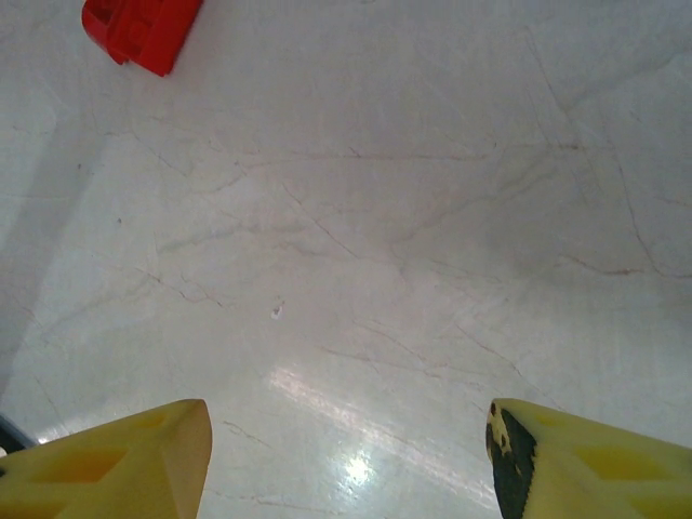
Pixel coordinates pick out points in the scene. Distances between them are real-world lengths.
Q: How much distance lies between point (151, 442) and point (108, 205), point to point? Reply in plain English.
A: A straight line from point (151, 442) to point (108, 205) would be 26.0 cm long.
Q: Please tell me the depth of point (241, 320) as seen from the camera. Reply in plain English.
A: Point (241, 320) appears at a camera distance of 23.8 cm.
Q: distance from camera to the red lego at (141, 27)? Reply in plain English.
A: From the lens, the red lego at (141, 27) is about 25.1 cm away.
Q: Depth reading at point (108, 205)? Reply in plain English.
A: Seen from the camera, point (108, 205) lies at a depth of 28.7 cm.
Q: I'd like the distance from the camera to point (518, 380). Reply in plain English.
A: From the viewpoint of this photo, point (518, 380) is 17.8 cm away.
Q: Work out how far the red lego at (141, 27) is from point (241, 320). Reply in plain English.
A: The distance of the red lego at (141, 27) from point (241, 320) is about 18.5 cm.
